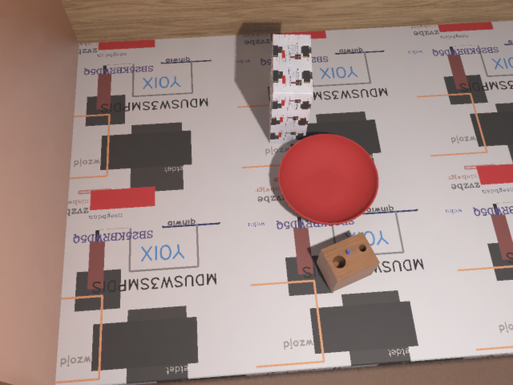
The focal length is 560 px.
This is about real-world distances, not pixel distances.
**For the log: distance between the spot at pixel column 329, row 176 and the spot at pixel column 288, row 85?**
22 centimeters

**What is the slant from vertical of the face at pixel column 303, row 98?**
0 deg

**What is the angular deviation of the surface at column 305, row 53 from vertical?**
90 deg

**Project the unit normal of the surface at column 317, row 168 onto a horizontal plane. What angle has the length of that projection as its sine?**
5 deg

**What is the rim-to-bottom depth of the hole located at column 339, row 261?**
4 centimeters

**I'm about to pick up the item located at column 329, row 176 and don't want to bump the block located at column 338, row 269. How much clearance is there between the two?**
3 centimeters

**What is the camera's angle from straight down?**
25 deg

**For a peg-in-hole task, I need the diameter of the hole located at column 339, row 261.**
2 centimeters

